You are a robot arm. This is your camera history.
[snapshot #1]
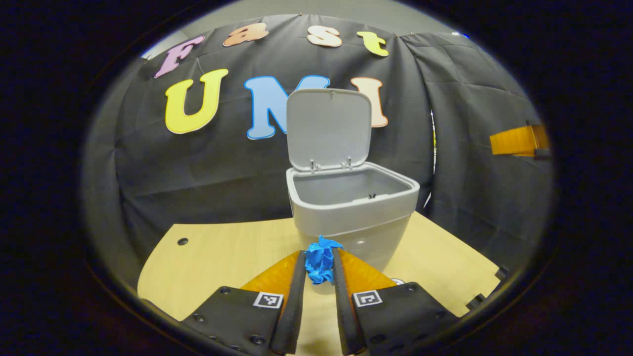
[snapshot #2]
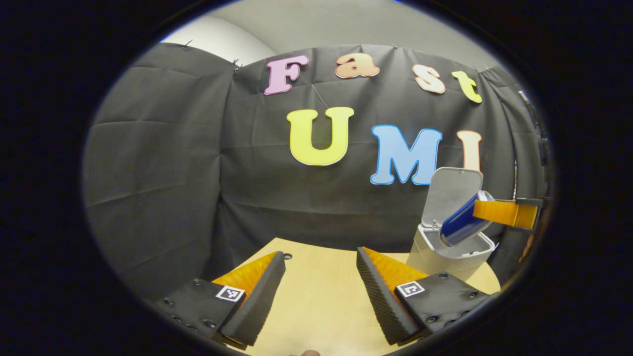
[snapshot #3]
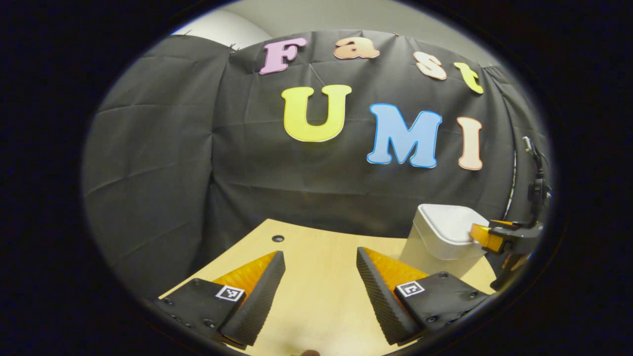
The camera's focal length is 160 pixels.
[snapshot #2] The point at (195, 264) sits sixty-six centimetres from the camera.
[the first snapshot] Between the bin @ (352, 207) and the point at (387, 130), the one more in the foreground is the bin @ (352, 207).
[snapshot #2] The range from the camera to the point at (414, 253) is thirty-eight centimetres.
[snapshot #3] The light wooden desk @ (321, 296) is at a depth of thirty-four centimetres.
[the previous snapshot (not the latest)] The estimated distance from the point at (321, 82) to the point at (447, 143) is eighty-four centimetres.
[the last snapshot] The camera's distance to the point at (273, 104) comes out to seventy-six centimetres.
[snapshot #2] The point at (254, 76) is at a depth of eighty-six centimetres.
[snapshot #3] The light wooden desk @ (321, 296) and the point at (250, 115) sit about one hundred two centimetres from each other.
